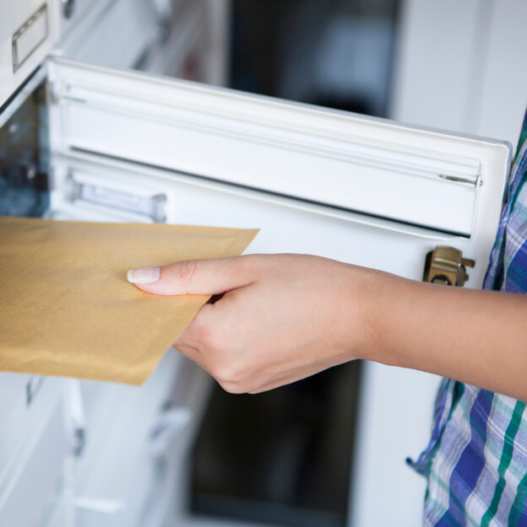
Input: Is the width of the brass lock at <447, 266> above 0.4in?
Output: yes
